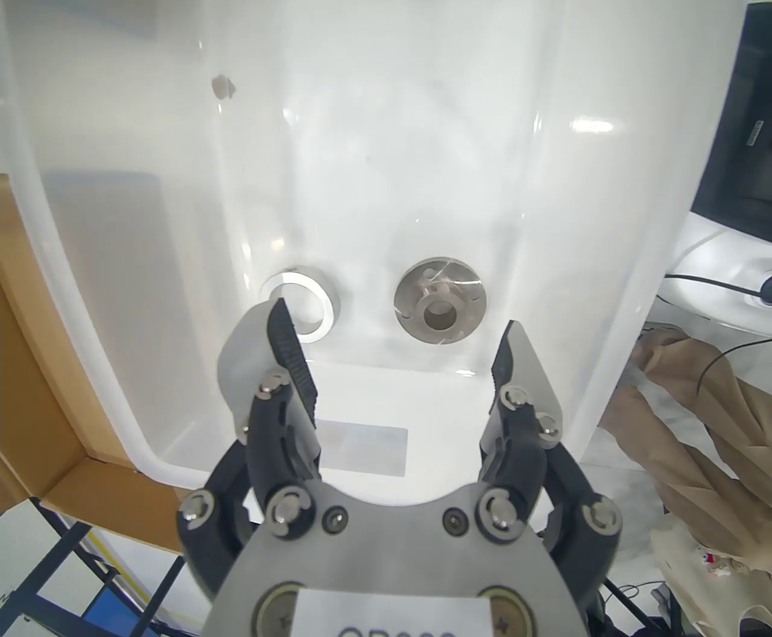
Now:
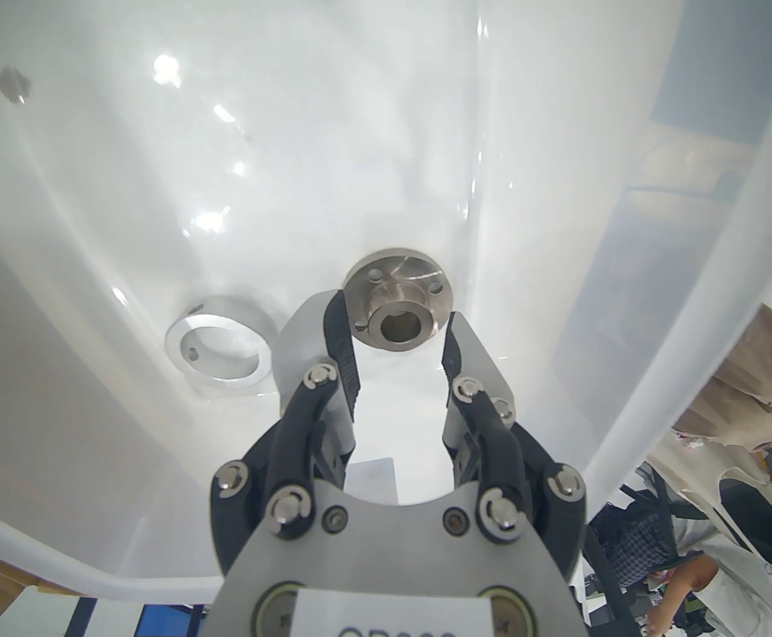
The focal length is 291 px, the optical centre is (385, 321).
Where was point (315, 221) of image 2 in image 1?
[394, 222]
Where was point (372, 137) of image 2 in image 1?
[449, 170]
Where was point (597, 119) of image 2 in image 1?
[623, 182]
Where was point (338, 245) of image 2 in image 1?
[406, 243]
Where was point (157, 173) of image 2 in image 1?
[298, 168]
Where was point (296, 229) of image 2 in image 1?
[379, 225]
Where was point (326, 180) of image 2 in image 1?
[410, 194]
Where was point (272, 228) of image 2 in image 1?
[362, 221]
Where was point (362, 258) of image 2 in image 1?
[421, 260]
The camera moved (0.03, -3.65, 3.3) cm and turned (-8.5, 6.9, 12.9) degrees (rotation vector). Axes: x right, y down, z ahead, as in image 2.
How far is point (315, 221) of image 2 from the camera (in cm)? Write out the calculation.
Same point in image 1: (394, 222)
Lens distortion: small
With the camera's turn undone = (394, 222) rotated by (8.5, -6.9, -12.9) degrees = (329, 175)
Disparity in y = 175 - 221 = -46 px
Pixels from centre = 175 - 321 = -146 px
Depth = (focal length * move down - pixels from centre * move ahead) / disparity = (291 * (-3.65) - (-146) * 3.3) / (-46) = (-1062.15 - (-481.8)) / (-46) = -580.35 / (-46) = 12.6 cm
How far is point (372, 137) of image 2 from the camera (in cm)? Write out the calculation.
Same point in image 1: (449, 170)
Lens distortion: small
With the camera's turn undone = (449, 170) rotated by (8.5, -6.9, -12.9) degrees = (375, 105)
Disparity in y = 105 - 137 = -32 px
Pixels from centre = 105 - 321 = -216 px
Depth = (focal length * move down - pixels from centre * move ahead) / disparity = (291 * (-3.65) - (-216) * 3.3) / (-32) = (-1062.15 - (-712.8)) / (-32) = -349.35 / (-32) = 10.9 cm
